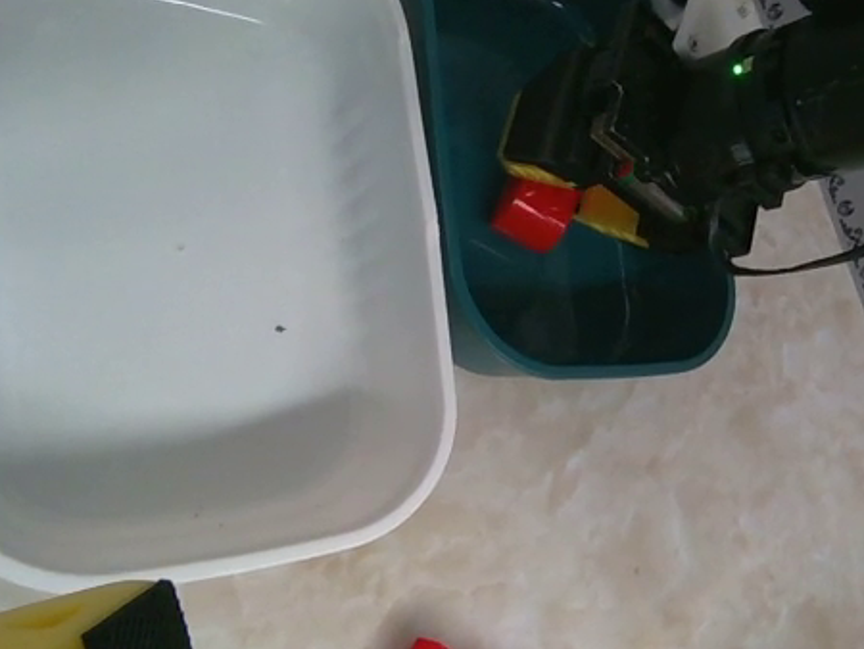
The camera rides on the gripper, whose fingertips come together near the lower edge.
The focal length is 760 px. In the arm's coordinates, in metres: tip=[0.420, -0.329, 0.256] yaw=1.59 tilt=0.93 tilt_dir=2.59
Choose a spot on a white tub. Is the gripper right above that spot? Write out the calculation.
White tub: pixel (425, 285)
Going straight down, the gripper lands at: (217, 587)
Error right in the image ~ 0.066 m
Error up in the image ~ 0.115 m
Image right, in the arm's axes = (cos(yaw), sin(yaw)) = (cos(1.59), sin(1.59)) = (-0.019, 1.000)
Image up, in the arm's axes = (-sin(yaw), cos(yaw)) = (-1.000, -0.019)
Move = error right * image right + error up * image up = 0.066 * (-0.019, 1.000) + 0.115 * (-1.000, -0.019) = (-0.116, 0.064) m
Target = tip + move = (0.420, -0.329) + (-0.116, 0.064) = (0.304, -0.265) m
Length of the move = sqrt((-0.116)**2 + 0.064**2) = 0.132 m
Lined up (within 0.02 m)? 0.132 >= 0.02, so no
